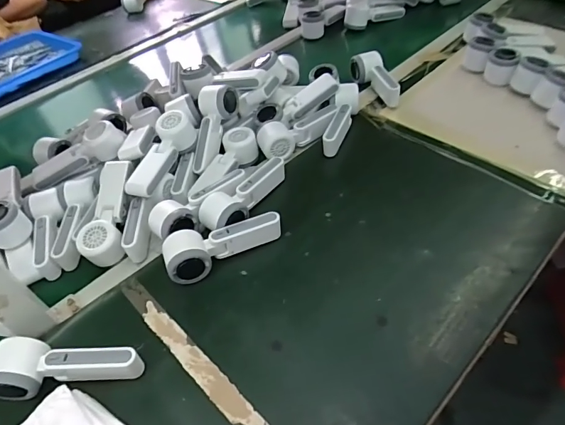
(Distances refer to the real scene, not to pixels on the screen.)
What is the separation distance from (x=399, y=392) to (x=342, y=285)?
14.8cm

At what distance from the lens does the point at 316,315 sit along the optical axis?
51.1 cm

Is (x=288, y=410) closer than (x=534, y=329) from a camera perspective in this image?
Yes

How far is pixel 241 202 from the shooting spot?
1.971ft

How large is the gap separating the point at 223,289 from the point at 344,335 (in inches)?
6.75

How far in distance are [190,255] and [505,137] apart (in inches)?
24.16

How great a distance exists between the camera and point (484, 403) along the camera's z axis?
1.015 meters

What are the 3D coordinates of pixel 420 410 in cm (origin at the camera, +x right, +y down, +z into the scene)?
(14.5, 20.8, 42.3)

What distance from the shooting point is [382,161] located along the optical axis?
686 millimetres

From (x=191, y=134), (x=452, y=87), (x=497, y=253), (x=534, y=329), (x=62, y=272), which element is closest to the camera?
(x=497, y=253)

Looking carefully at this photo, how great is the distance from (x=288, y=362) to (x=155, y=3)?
4.551ft

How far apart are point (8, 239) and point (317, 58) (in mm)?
842

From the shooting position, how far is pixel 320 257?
1.869 feet

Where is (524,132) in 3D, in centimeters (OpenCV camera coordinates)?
(43.5, -14.5, 72.8)

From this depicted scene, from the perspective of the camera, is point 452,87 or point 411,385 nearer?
point 411,385

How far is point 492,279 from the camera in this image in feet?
1.664

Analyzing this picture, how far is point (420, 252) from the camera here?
1.773 feet

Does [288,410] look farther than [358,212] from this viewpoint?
No

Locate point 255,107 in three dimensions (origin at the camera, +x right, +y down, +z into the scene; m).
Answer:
(-0.051, -0.198, 0.762)

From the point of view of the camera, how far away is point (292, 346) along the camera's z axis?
0.485 meters

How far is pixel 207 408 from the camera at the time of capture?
443 millimetres

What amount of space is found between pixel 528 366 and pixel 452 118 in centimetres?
70.5

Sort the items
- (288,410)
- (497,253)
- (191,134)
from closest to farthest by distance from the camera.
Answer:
(288,410)
(497,253)
(191,134)
